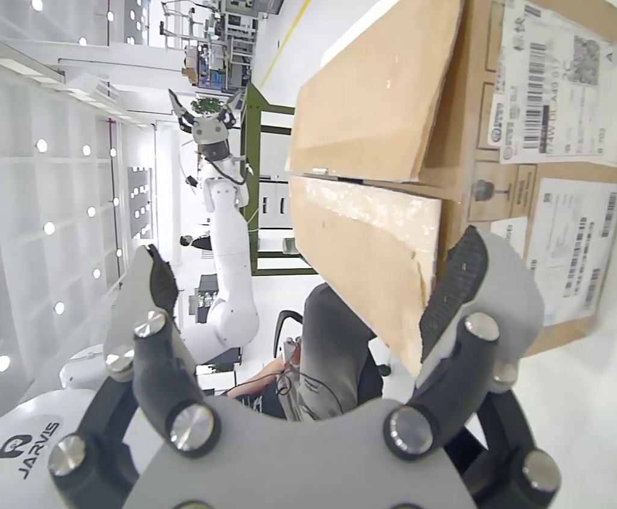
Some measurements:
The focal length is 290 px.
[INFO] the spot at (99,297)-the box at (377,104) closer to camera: the box at (377,104)
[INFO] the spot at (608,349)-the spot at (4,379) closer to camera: the spot at (608,349)
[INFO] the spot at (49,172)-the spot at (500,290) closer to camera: the spot at (500,290)
